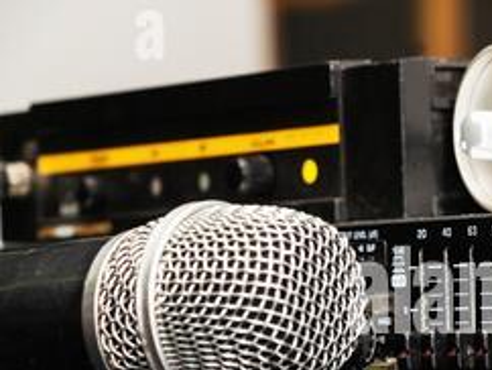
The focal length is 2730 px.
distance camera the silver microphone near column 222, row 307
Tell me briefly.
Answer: The silver microphone near column 222, row 307 lies at roughly 59.5 centimetres from the camera.
